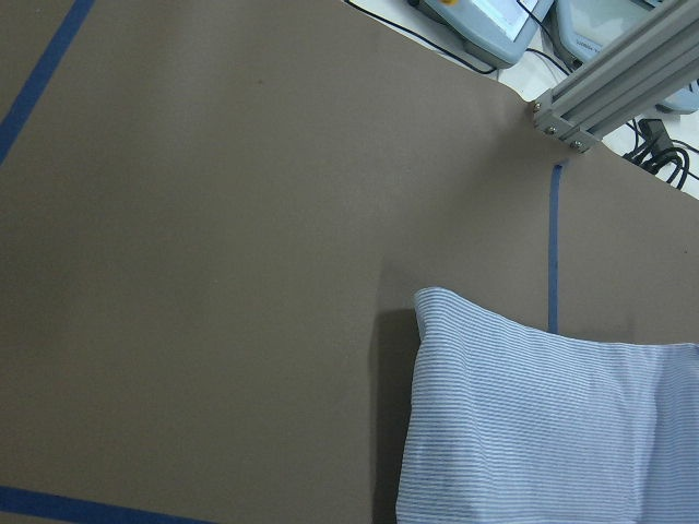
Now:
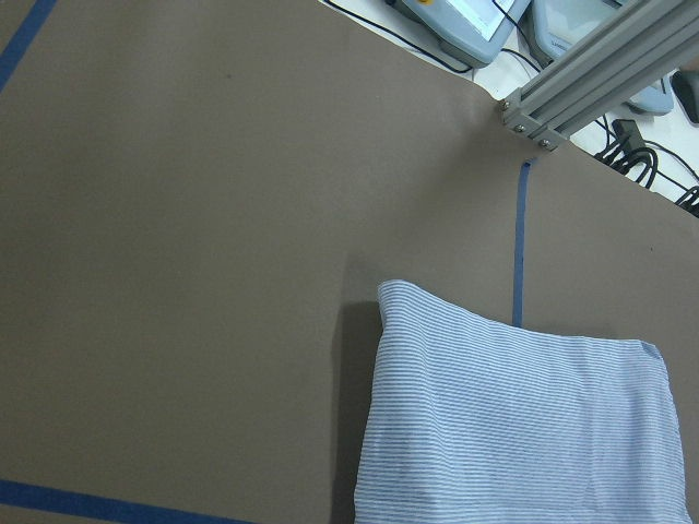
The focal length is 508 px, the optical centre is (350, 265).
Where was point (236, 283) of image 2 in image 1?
[273, 292]
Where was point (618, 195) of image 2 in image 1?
[651, 197]
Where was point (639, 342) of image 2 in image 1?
[678, 347]
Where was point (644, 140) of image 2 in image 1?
[672, 139]
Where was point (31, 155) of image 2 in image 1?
[68, 165]
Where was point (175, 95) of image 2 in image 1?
[208, 102]
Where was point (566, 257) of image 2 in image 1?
[601, 260]
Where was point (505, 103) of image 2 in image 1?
[535, 104]
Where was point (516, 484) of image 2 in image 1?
[558, 495]
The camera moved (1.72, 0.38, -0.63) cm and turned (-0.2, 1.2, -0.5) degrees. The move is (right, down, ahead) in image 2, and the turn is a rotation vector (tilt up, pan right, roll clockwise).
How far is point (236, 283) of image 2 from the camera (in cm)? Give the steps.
In image 1: (273, 292)
Lens distortion: small
Corrected for the turn = (273, 292) rotated by (0.2, -1.2, 0.5) degrees = (262, 290)
Disparity in x = 262 - 236 = 26 px
Pixels from centre = 262 - 350 = -88 px
Depth = (focal length × move right - pixels from centre × move ahead) / disparity = (508 × 1.72 - (-88) × (-0.63)) / 26 = (873.76 - 55.44) / 26 = 818.32 / 26 = 31.5 cm
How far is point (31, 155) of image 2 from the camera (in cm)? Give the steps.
In image 1: (68, 165)
Lens distortion: small
Corrected for the turn = (68, 165) rotated by (0.2, -1.2, 0.5) degrees = (55, 159)
Disparity in x = 55 - 31 = 24 px
Pixels from centre = 55 - 350 = -295 px
Depth = (focal length × move right - pixels from centre × move ahead) / disparity = (508 × 1.72 - (-295) × (-0.63)) / 24 = (873.76 - 185.85) / 24 = 687.91 / 24 = 28.7 cm
